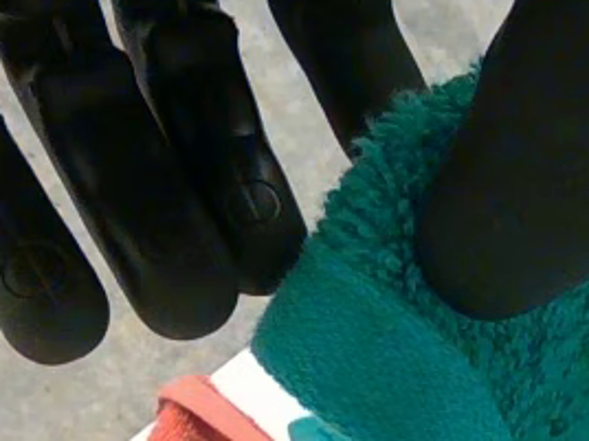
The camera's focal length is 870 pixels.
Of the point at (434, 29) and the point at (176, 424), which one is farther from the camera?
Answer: the point at (434, 29)
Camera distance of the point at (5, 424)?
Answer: 23.6 in
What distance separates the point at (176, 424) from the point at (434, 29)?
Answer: 16.5 in
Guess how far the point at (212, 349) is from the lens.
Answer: 25.0 in
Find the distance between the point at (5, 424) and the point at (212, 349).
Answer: 6.2 in
